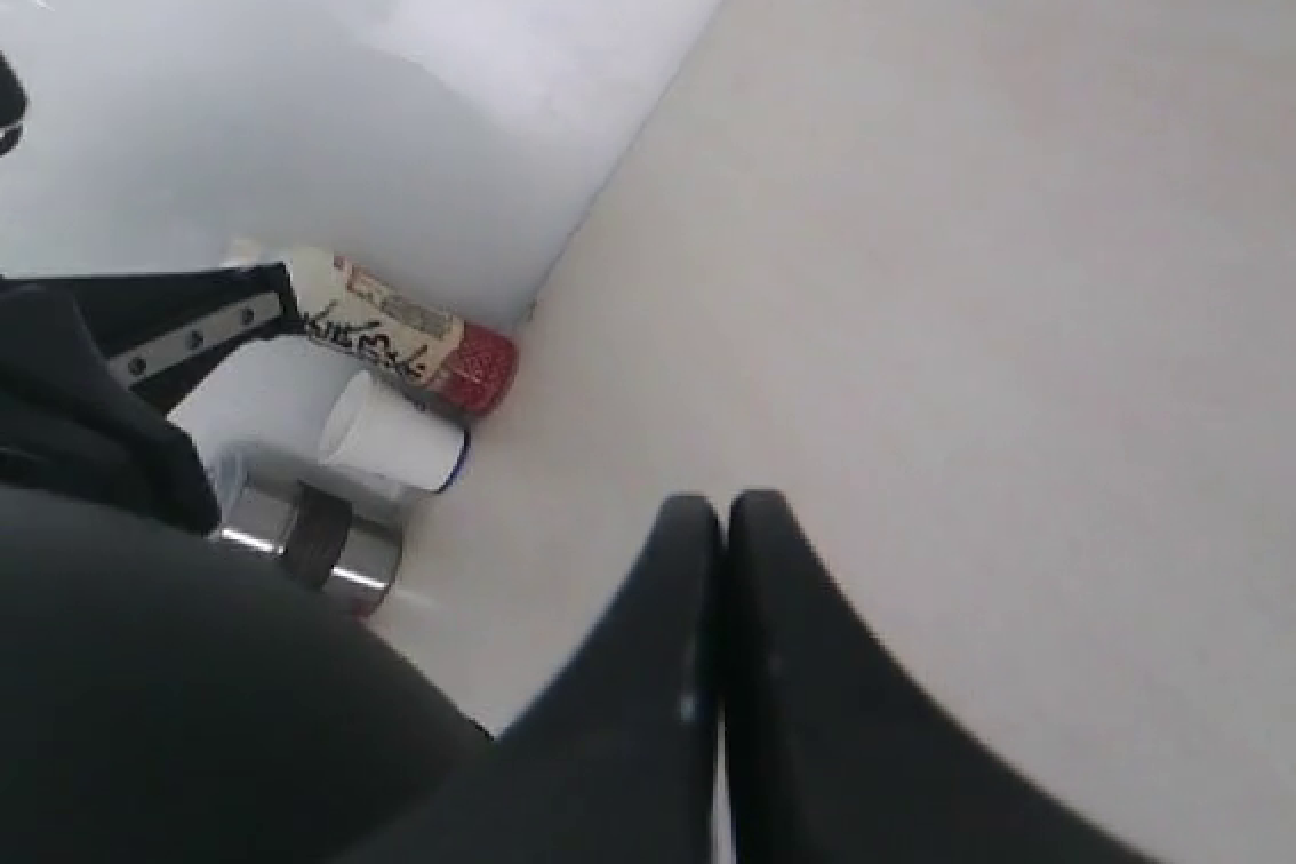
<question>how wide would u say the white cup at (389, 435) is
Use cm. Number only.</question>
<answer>5.9</answer>
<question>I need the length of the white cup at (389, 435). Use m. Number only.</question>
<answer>0.106</answer>
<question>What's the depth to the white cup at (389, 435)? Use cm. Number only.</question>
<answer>84.6</answer>
